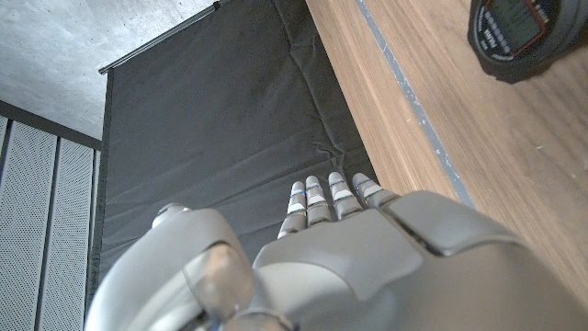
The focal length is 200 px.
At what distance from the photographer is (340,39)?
0.463 m

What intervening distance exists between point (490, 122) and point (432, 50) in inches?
3.43

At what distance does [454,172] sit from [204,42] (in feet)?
2.996

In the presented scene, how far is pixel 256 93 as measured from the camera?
2.181ft

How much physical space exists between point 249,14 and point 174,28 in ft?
1.209

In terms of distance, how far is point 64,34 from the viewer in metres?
0.877

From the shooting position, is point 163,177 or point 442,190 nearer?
point 442,190

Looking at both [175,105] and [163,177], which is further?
[175,105]

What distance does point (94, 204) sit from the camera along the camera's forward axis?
131.6cm

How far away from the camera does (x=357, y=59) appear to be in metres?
0.400

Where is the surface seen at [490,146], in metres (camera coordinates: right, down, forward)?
(0.170, -0.019, 0.174)

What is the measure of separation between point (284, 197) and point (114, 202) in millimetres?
578

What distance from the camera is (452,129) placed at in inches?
8.24

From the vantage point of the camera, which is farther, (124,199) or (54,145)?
(54,145)

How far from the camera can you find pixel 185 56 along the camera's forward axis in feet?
2.679

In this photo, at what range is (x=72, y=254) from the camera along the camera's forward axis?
1122 mm

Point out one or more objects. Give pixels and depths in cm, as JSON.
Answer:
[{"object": "stopwatch", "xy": [514, 37], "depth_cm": 11.7}]

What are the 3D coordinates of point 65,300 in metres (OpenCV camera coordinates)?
(-1.126, 0.596, 1.029)
